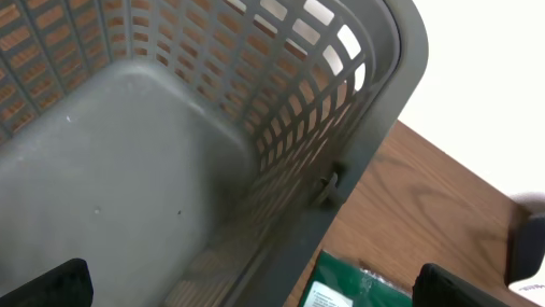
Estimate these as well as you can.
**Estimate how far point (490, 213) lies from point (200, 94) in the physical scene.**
Roughly 485 millimetres.

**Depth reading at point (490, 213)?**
Roughly 565 millimetres.

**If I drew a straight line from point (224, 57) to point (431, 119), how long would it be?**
Roughly 350 millimetres.

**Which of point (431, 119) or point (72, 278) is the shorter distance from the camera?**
Point (72, 278).

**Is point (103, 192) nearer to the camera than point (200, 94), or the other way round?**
Point (103, 192).

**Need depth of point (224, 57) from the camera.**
Roughly 383 millimetres.

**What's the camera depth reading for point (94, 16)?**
Roughly 354 millimetres.

